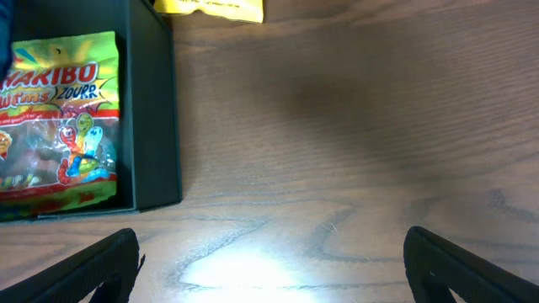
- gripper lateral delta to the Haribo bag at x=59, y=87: 20.7 cm left
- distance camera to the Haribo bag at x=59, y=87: 26.7 cm
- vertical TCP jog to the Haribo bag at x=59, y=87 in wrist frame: 1.7 cm up
